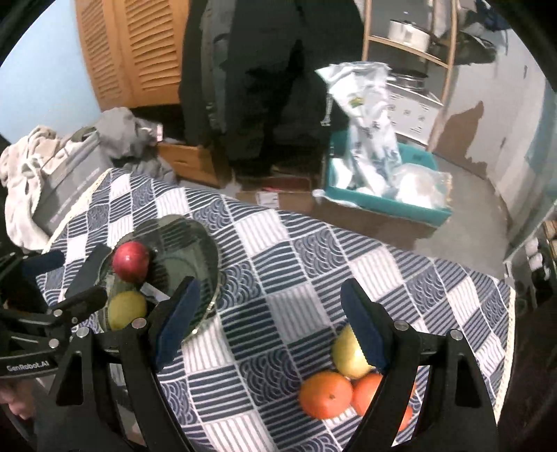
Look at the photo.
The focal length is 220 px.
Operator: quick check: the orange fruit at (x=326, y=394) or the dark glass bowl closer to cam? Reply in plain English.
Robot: The orange fruit is closest.
